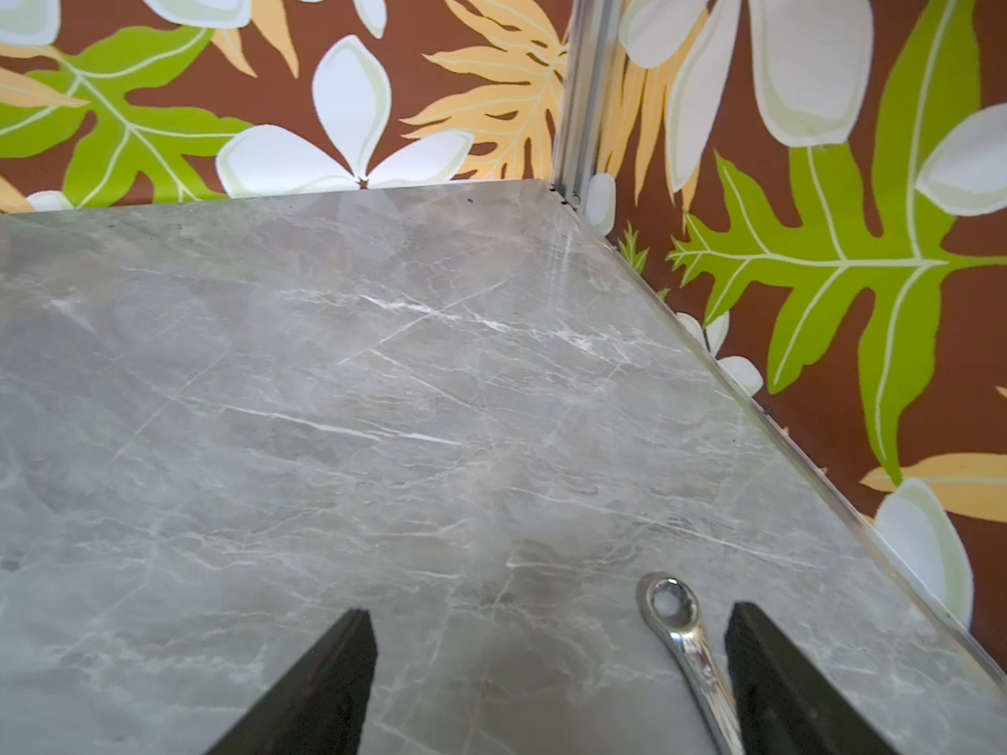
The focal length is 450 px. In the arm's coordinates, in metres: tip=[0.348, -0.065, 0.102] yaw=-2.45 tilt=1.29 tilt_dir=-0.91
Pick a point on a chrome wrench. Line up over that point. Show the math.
Chrome wrench: at (685, 637)
Going straight down, the gripper lands at: (511, 740)
Gap right in the picture ≈ 0.069 m
Gap up in the picture ≈ 0.034 m
Picture right, in the arm's axes = (cos(yaw), sin(yaw)) = (cos(-2.45), sin(-2.45)) = (-0.770, -0.638)
Picture up, in the arm's axes = (-sin(yaw), cos(yaw)) = (0.638, -0.770)
Move = gap right × picture right + gap up × picture up = 0.069 × (-0.770, -0.638) + 0.034 × (0.638, -0.770) = (-0.031, -0.070) m
Goal = tip + move = (0.348, -0.065) + (-0.031, -0.070) = (0.317, -0.135) m
Distance to move = √((-0.031)² + (-0.070)²) = 0.077 m
Lined up before moving (within 0.02 m)? 0.077 ≥ 0.02, so no
